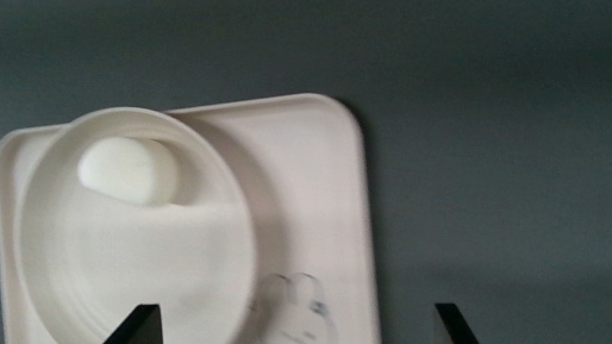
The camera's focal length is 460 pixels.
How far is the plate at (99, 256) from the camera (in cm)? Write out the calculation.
Real size ≈ 19.2 cm
Opposite edges: (18, 205), (255, 276)
Apparent size = √((255 - 18)² + (276 - 205)²) = 247 px
Depth = focal length · real size / apparent size = 460 · 19.2 / 247 = 35.8 cm
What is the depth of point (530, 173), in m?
0.283
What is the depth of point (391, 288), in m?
0.306
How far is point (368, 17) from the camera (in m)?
0.307
